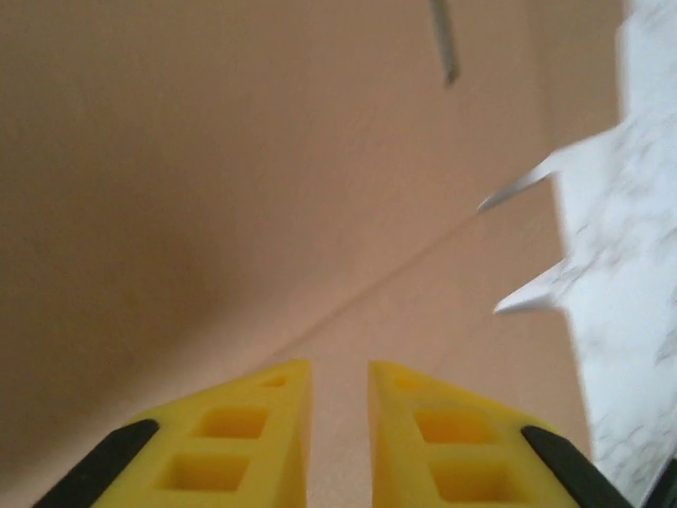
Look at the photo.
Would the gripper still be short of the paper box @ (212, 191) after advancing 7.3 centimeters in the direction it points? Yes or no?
No
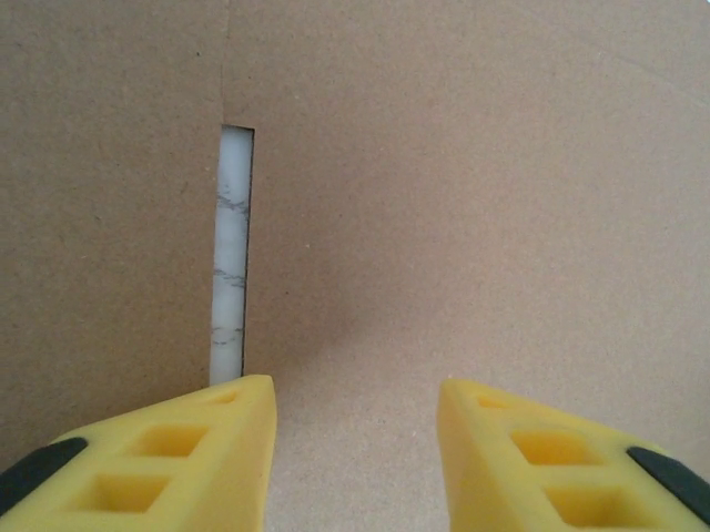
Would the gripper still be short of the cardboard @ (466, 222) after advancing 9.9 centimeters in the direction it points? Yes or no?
No
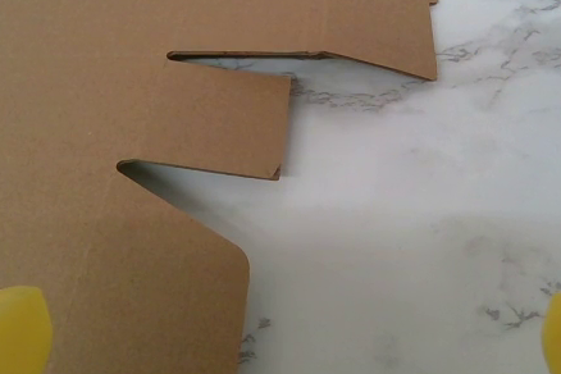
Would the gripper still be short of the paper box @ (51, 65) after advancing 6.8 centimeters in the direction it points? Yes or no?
Yes
